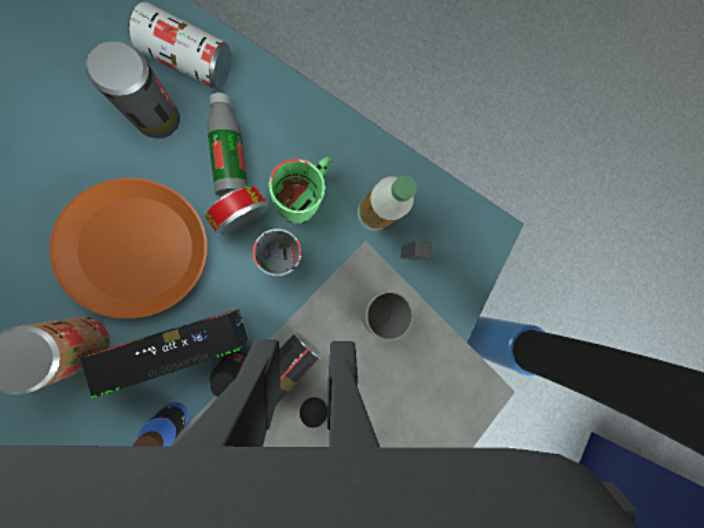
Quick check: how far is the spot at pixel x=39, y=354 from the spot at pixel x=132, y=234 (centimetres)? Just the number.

18.7

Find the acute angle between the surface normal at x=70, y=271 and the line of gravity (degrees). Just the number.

35

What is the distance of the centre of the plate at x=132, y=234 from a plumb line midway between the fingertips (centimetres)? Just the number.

24.1

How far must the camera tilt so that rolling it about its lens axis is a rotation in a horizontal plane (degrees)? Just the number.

11

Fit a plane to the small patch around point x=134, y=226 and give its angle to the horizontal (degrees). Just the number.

0

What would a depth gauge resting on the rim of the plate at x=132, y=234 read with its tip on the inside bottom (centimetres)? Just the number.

1.5

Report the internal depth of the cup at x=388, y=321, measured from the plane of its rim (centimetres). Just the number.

7.3

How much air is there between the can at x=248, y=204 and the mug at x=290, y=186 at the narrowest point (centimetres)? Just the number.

0.7

